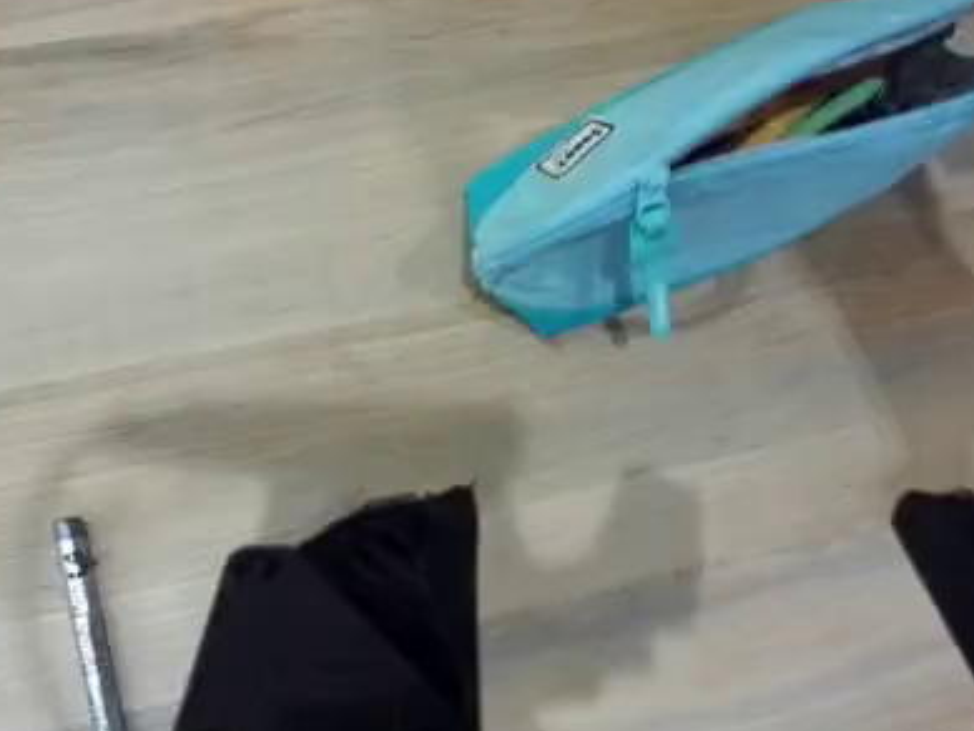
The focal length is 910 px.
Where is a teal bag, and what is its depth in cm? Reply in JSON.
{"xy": [616, 212], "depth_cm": 32.1}
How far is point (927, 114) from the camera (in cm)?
33.4
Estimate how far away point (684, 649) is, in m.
0.414
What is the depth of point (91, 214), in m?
0.376
